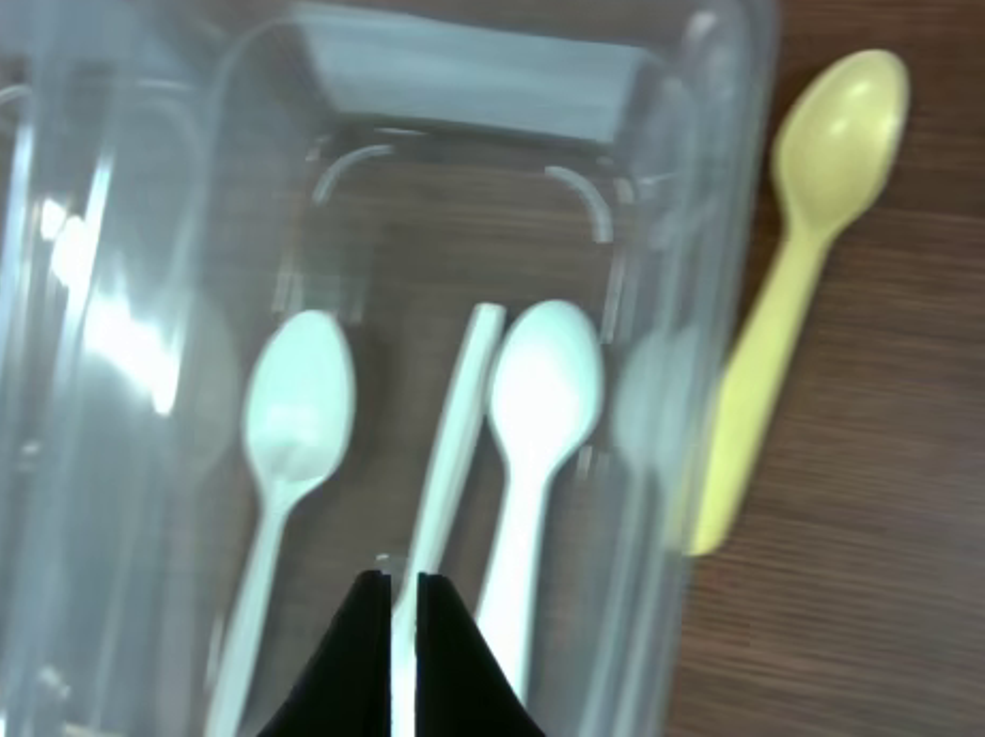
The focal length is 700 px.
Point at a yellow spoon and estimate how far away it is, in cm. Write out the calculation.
Pixel: (842, 127)
Endpoints: (701, 554), (868, 51)
Span in the image = sqrt((868 - 701)^2 + (554 - 51)^2) = 530 px
Actual span: about 15.8 cm
Distance = focal length * actual span / span in the image = 700 * 15.8 / 530 = 20.9 cm
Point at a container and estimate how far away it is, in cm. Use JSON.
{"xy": [229, 148], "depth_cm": 25.1}
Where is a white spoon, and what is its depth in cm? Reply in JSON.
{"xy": [302, 396], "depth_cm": 22.2}
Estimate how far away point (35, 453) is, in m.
0.262
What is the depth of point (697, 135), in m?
0.223
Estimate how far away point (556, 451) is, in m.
0.217
